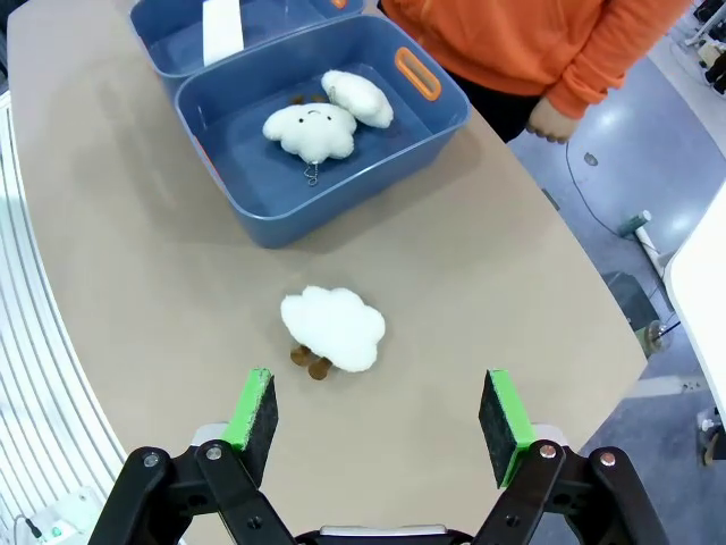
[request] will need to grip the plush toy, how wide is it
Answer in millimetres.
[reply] Approximately 87 millimetres
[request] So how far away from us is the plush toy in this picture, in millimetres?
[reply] Approximately 380 millimetres
